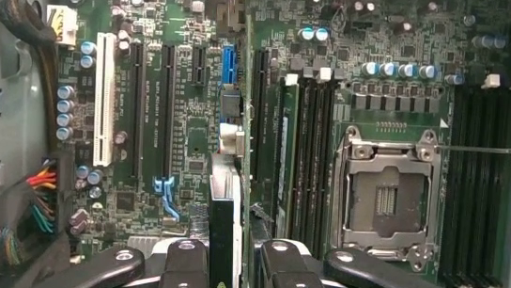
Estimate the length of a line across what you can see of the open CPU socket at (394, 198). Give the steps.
Real size ≈ 7.1 cm
Edge pixels: (341, 196), (437, 201)
Apparent size = sqrt((437 - 341)^2 + (201 - 196)^2) = 96 px
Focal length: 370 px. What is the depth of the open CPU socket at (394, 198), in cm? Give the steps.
Depth = focal length * real size / apparent size = 370 * 7.1 / 96 = 27.4 cm
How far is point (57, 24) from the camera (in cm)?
22.0
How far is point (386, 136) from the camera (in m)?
0.26
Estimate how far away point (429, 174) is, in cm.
25.6
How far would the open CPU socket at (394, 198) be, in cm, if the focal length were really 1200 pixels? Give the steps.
Depth = focal length * real size / apparent size = 1200 * 7.1 / 96 = 88.8 cm
